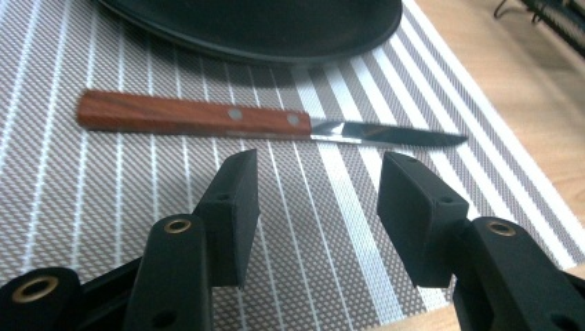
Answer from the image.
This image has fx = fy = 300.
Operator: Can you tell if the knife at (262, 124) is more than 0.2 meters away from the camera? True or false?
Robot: False
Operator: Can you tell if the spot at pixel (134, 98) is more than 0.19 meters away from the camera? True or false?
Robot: False
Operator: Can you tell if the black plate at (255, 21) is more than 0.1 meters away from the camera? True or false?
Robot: True
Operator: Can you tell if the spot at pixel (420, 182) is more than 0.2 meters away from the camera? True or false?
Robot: False
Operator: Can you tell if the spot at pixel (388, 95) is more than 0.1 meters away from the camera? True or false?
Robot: True
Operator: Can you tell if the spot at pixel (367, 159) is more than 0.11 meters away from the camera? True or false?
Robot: True
